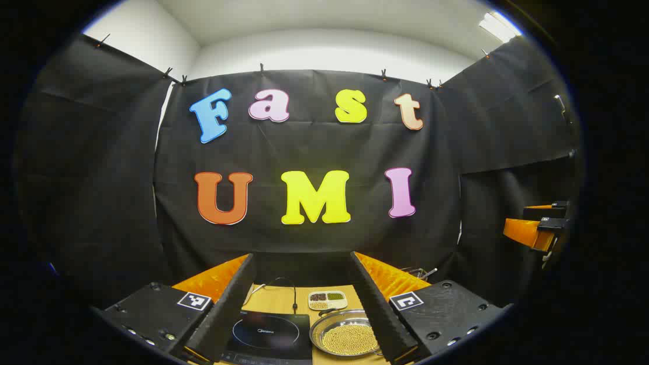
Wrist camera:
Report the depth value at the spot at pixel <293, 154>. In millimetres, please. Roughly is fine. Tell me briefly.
Its depth is about 875 mm.
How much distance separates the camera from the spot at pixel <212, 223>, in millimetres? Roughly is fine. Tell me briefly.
The camera is 761 mm from the spot at pixel <212, 223>.
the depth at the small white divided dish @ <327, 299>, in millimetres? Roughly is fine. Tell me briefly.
The small white divided dish @ <327, 299> sits about 615 mm away.
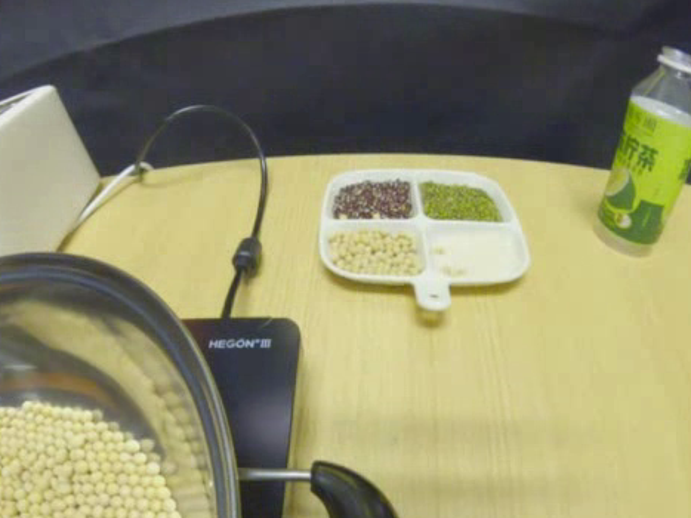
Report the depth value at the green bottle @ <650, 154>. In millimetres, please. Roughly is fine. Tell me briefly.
Its depth is about 307 mm.
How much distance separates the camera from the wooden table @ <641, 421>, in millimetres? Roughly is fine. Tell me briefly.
The camera is 240 mm from the wooden table @ <641, 421>.
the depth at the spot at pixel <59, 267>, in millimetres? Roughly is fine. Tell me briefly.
The spot at pixel <59, 267> sits about 180 mm away.
